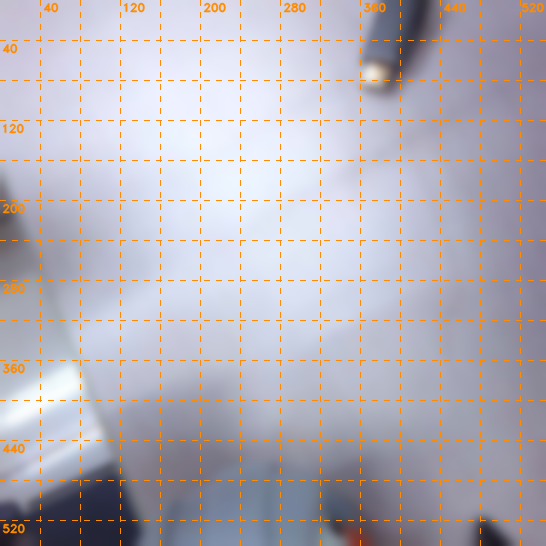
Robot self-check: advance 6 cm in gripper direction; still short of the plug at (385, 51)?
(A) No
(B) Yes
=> (B) Yes
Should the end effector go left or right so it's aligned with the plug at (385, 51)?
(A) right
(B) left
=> (A) right
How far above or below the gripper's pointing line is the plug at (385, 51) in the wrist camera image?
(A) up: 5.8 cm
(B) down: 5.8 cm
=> (A) up: 5.8 cm
